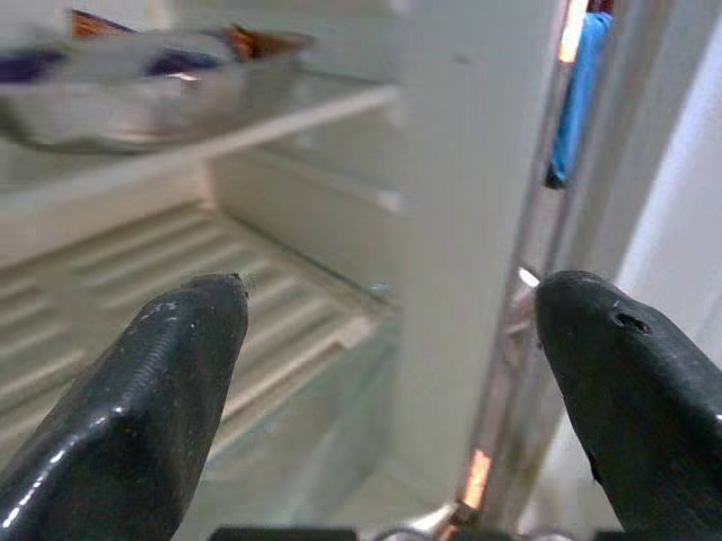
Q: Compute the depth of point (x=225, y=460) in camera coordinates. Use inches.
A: It's roughly 11 in from the lens.
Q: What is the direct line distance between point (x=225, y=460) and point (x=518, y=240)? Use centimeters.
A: 22 cm
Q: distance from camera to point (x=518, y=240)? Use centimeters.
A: About 28 cm.
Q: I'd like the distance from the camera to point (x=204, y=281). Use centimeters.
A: Approximately 9 cm.
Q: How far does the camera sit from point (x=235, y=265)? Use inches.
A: Estimated at 16 in.
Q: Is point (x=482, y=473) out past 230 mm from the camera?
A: yes
